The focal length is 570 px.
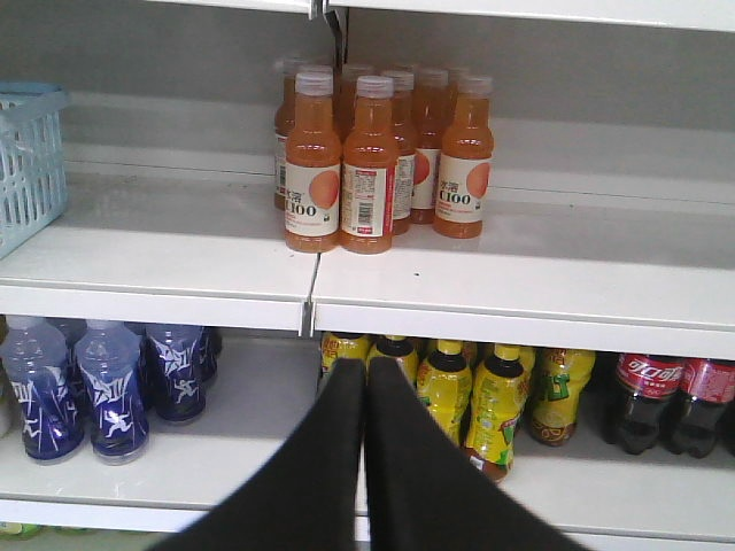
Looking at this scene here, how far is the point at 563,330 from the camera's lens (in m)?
0.56

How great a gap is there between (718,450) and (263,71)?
0.85 m

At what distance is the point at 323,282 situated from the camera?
1.959ft

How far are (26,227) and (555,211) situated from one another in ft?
2.23

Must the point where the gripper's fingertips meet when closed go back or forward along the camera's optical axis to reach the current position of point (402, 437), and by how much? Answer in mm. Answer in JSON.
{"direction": "back", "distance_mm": 36}

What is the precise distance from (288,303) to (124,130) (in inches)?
17.86

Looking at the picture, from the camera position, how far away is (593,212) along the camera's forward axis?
835mm

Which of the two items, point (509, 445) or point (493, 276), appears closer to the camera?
point (493, 276)

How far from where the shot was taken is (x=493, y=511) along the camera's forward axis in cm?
6.6

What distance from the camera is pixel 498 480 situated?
2.413ft

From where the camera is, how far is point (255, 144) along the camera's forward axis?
0.84m

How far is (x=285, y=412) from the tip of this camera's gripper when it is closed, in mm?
764

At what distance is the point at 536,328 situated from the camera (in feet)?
1.85

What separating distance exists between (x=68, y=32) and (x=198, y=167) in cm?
24.2

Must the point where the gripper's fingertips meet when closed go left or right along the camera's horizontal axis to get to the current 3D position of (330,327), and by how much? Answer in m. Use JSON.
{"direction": "left", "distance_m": 0.035}

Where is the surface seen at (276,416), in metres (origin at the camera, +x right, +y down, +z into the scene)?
(-0.130, 0.233, 0.839)

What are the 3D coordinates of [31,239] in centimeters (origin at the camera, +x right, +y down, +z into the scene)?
(-37.3, -2.1, 64.4)

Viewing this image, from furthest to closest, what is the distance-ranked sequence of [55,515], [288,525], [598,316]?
[55,515] > [598,316] > [288,525]

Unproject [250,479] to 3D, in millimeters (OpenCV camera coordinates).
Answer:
(-15, 29, 74)

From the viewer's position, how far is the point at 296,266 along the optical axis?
2.063 feet

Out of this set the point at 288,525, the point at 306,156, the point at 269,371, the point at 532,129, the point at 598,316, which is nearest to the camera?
the point at 288,525

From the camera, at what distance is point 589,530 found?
0.69 m

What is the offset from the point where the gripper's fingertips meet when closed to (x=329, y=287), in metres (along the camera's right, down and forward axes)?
(-0.037, 0.001, 0.470)

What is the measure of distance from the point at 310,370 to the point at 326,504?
0.89 meters

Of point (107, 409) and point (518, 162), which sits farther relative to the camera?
point (518, 162)

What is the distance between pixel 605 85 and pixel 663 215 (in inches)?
8.31

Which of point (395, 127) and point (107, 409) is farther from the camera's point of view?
point (107, 409)
